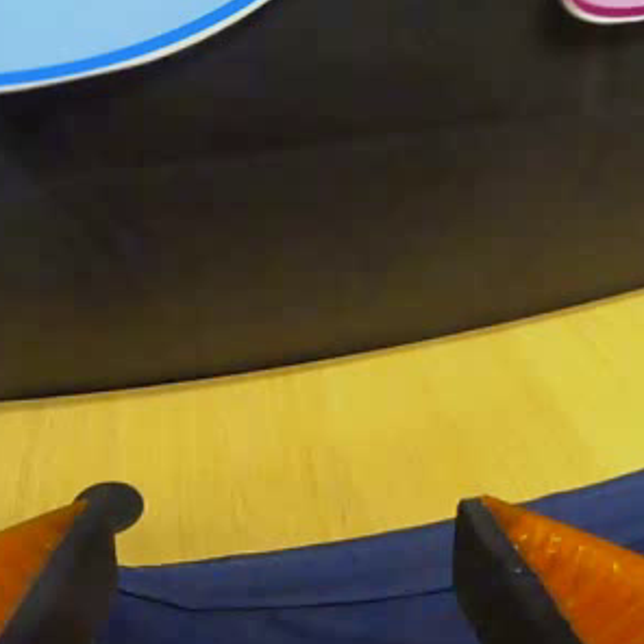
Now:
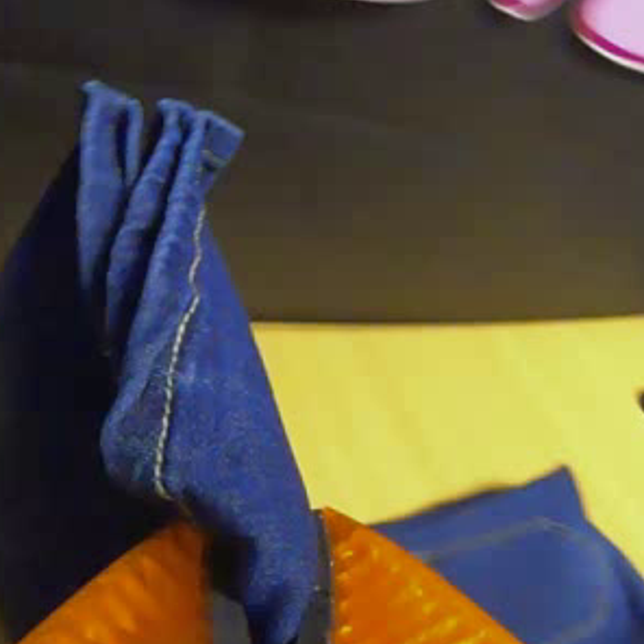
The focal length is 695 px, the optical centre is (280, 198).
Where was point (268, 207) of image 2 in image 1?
[618, 197]
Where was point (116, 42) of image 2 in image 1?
[521, 95]
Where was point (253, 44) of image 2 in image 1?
[605, 69]
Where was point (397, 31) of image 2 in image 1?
out of view
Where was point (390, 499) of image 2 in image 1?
out of view
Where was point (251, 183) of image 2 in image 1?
[616, 171]
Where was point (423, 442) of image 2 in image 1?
out of view
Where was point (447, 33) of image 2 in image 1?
out of view
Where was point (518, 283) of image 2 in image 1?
out of view
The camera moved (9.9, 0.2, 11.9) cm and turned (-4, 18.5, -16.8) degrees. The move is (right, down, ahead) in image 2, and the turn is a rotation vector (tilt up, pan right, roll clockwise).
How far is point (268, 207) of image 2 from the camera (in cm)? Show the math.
Same point in image 1: (618, 197)
Lens distortion: too large to triangulate
Depth ≈ 39.7 cm
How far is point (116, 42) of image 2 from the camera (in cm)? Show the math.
Same point in image 1: (521, 95)
Lens distortion: too large to triangulate
Depth ≈ 28.0 cm
